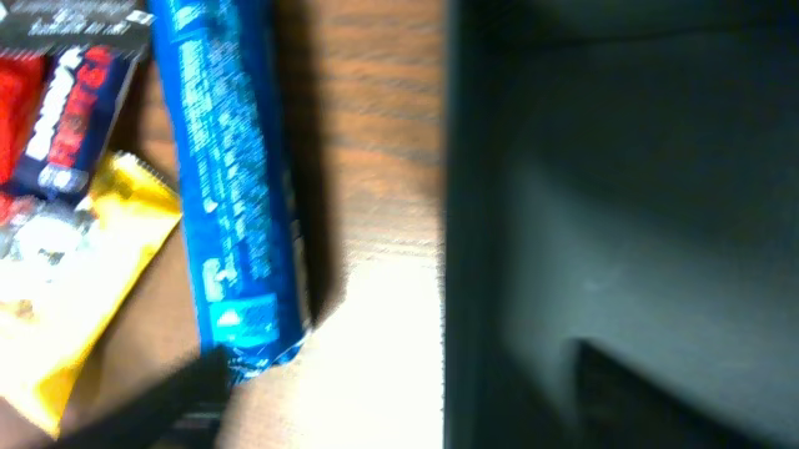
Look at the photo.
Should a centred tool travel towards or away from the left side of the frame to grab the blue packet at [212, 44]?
Towards

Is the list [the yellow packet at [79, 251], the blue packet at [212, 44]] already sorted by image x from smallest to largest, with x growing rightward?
Yes

